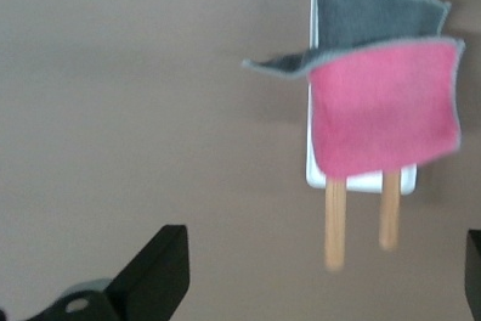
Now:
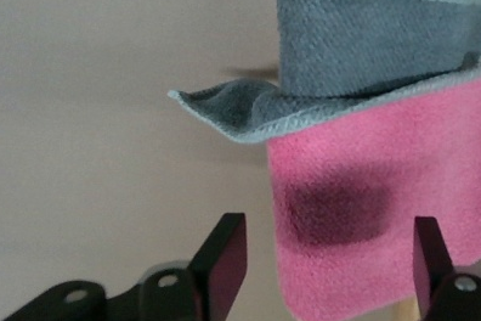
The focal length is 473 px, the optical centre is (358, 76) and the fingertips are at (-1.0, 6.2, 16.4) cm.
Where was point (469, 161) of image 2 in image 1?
[425, 93]
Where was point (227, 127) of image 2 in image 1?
[286, 71]
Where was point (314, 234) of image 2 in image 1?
[337, 120]
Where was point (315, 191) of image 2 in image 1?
[337, 95]
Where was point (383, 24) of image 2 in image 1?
[373, 8]
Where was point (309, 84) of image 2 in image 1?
[335, 38]
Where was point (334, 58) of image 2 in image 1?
[348, 25]
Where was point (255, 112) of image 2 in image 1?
[305, 57]
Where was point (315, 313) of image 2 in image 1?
[337, 171]
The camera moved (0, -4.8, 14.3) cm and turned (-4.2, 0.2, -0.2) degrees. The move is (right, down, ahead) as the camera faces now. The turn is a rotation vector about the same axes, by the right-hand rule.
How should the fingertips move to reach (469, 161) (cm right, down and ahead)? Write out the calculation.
In image 1: (425, 93)
Lens distortion: small
Corrected for the turn = (425, 93) rotated by (4.2, -0.2, 0.2) degrees = (423, 59)
Shift in y = 59 − 161 = -102 px
Pixels from centre = 59 − 76 = -17 px
Depth = (focal length × move down − pixels from centre × move ahead) ÷ shift = (473 × (-4.8) − (-17) × 14.3) ÷ (-102) = (-2270.4 − (-243.1)) ÷ (-102) = -2027.3 ÷ (-102) = 19.9 cm
Right of the camera = (x − centre x) × depth ÷ focal length = (469 − 358) × 19.9 ÷ 473 = 4.7 cm
Down from the camera = (y − centre y) × depth ÷ focal length = (161 − 76) × 19.9 ÷ 473 = 3.6 cm
Offset = (right, down, depth) − fingertips = (4.7, 3.6, 19.9) − (-1.0, 6.2, 16.4) = (5.7, -2.6, 3.5) cm
If I closed now, would that point be between the fingertips? no
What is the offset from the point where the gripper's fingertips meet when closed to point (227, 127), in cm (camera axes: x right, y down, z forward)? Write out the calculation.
In image 1: (286, 71)
Lens distortion: small
Corrected for the turn = (286, 71) rotated by (4.2, -0.2, 0.2) degrees = (284, 36)
Shift in y = 36 − 127 = -91 px
Pixels from centre = 36 − 76 = -40 px
Depth = (focal length × move down − pixels from centre × move ahead) ÷ shift = (473 × (-4.8) − (-40) × 14.3) ÷ (-91) = (-2270.4 − (-572)) ÷ (-91) = -1698.4 ÷ (-91) = 18.7 cm
Right of the camera = (x − centre x) × depth ÷ focal length = (227 − 358) × 18.7 ÷ 473 = -5.2 cm
Down from the camera = (y − centre y) × depth ÷ focal length = (127 − 76) × 18.7 ÷ 473 = 2.0 cm
Offset = (right, down, depth) − fingertips = (-5.2, 2.0, 18.7) − (-1.0, 6.2, 16.4) = (-4.2, -4.2, 2.3) cm
If I closed now, would that point be between the fingertips? no
